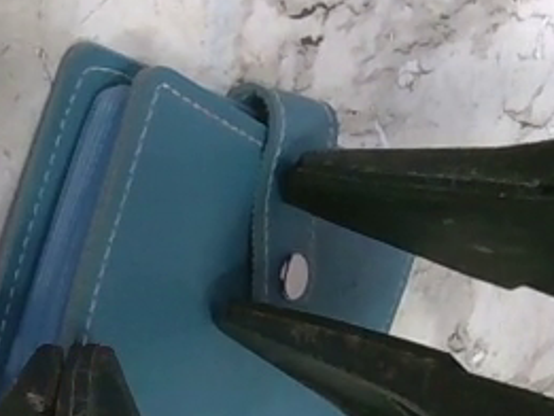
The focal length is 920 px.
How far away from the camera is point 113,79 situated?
15.9cm

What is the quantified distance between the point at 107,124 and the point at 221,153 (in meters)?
0.02

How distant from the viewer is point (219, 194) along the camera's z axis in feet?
0.56

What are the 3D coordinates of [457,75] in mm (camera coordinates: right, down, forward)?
(44, -33, 245)

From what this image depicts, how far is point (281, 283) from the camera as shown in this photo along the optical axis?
18.5 cm

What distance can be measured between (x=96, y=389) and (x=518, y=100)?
18.8 centimetres

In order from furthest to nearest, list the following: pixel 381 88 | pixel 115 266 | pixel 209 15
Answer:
pixel 381 88 > pixel 209 15 > pixel 115 266

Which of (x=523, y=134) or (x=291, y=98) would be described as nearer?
(x=291, y=98)

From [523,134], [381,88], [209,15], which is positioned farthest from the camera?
[523,134]

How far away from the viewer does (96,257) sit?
0.495 feet

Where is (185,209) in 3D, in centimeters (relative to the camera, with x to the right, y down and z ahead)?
(-1.7, 0.0, 16.5)

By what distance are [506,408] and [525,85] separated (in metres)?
0.15

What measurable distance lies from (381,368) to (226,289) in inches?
1.59

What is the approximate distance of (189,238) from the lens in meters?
0.17

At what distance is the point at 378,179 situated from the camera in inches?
6.57

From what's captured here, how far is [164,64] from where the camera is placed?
0.558ft

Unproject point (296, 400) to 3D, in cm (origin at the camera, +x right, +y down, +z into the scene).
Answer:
(0.4, 4.2, 20.5)

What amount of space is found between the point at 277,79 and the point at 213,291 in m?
0.05

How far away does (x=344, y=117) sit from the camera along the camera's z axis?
0.22 m

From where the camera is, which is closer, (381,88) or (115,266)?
(115,266)

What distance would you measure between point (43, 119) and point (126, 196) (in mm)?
20

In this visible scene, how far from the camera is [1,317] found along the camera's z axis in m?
0.15
